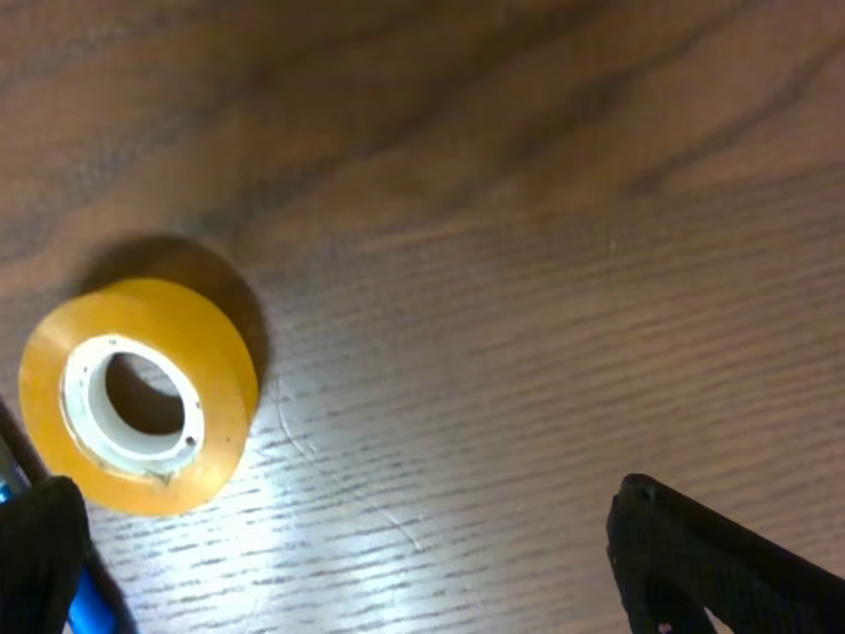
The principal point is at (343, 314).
Give the coordinates of the tape roll relative to where the fingertips meet when the gripper is closed, in cm, camera axes x right, y down, z forward.
[-4.7, 0.4, 4.3]
